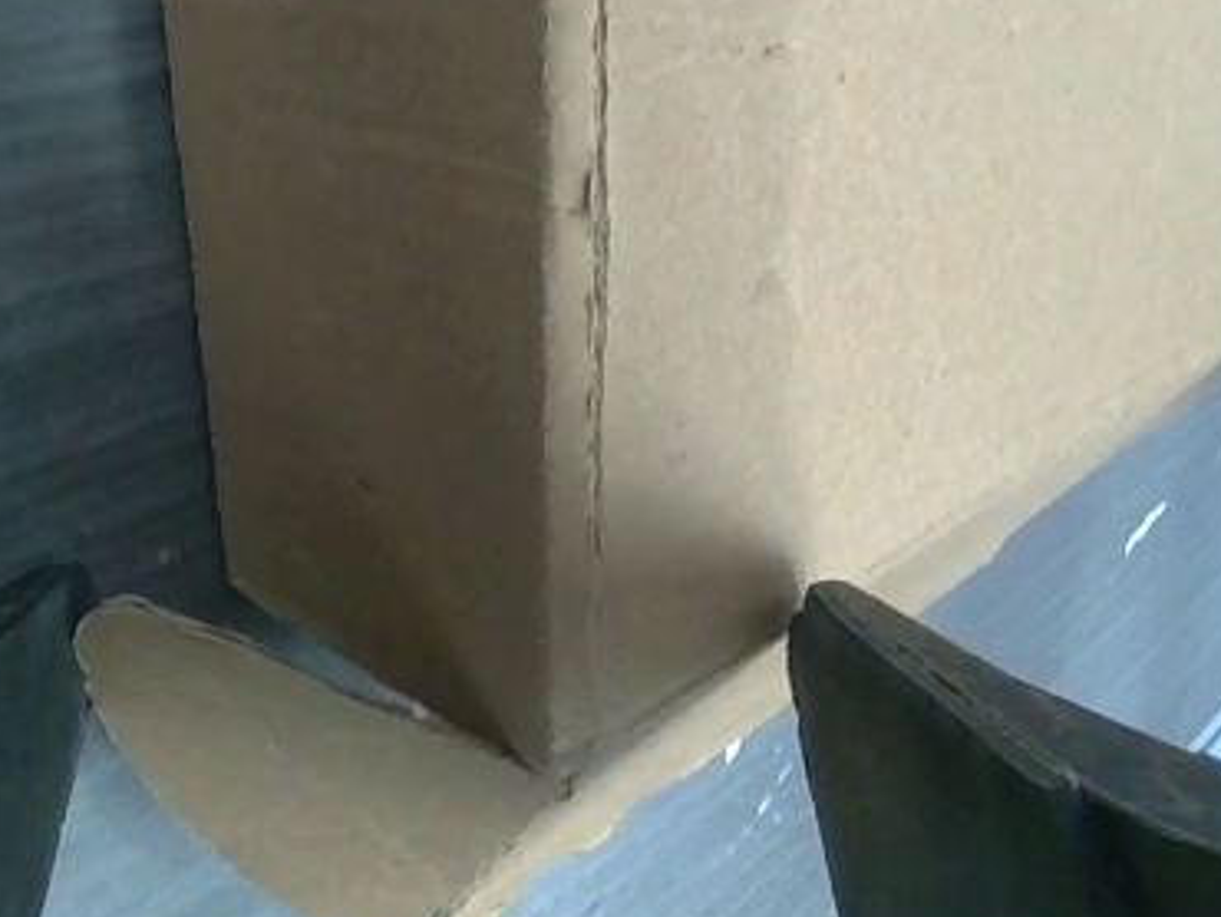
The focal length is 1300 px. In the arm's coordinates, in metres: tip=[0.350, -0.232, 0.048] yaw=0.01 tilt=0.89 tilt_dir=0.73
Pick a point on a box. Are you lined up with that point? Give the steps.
Box: pixel (767, 84)
Spot straight below the gripper: (430, 585)
Gap right in the image ≈ 0.018 m
Gap up in the image ≈ 0.058 m
Image right, in the arm's axes = (cos(yaw), sin(yaw)) = (cos(0.01), sin(0.01)) = (1.000, 0.010)
Image up, in the arm's axes = (-sin(yaw), cos(yaw)) = (-0.010, 1.000)
Move = gap right · image right + gap up · image up = 0.018 · (1.000, 0.010) + 0.058 · (-0.010, 1.000) = (0.017, 0.058) m
Target = tip + move = (0.350, -0.232) + (0.017, 0.058) = (0.367, -0.174) m
Distance to move = √(0.017² + 0.058²) = 0.060 m
Lined up (within 0.02 m)? 0.060 ≥ 0.02, so no
